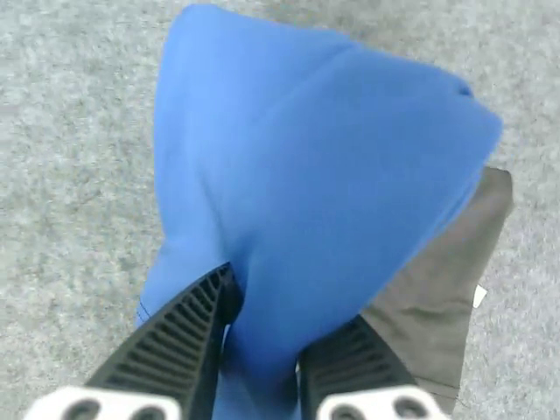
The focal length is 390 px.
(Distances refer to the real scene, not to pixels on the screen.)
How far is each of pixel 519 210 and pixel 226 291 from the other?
28.4 centimetres

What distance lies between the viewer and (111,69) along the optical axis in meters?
0.271

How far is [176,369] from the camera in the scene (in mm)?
86

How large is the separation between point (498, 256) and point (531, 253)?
30mm

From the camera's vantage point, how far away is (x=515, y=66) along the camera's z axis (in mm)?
322

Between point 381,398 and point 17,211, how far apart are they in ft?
0.894

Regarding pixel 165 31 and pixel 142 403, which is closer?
pixel 142 403

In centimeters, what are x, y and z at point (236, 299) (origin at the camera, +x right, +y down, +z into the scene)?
(-1.6, 2.7, 12.1)

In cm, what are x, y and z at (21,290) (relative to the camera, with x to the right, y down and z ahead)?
(-17.6, 5.2, 25.9)

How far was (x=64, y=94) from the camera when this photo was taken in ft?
0.873

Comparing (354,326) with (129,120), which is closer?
(354,326)

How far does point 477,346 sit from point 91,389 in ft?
1.009

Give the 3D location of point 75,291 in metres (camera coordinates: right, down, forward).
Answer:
(-0.143, 0.054, 0.264)

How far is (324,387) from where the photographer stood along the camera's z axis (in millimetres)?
83

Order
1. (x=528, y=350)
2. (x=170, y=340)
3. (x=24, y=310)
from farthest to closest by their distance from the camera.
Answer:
(x=528, y=350), (x=24, y=310), (x=170, y=340)

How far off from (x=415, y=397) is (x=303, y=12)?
0.934 ft

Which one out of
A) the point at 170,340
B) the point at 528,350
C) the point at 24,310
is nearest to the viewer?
the point at 170,340

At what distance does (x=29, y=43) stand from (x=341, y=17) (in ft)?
0.719

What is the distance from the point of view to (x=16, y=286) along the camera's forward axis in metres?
0.259

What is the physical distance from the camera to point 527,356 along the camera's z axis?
317mm

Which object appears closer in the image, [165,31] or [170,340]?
[170,340]

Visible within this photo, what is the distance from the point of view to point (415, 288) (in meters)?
0.285

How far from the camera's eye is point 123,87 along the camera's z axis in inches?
10.73
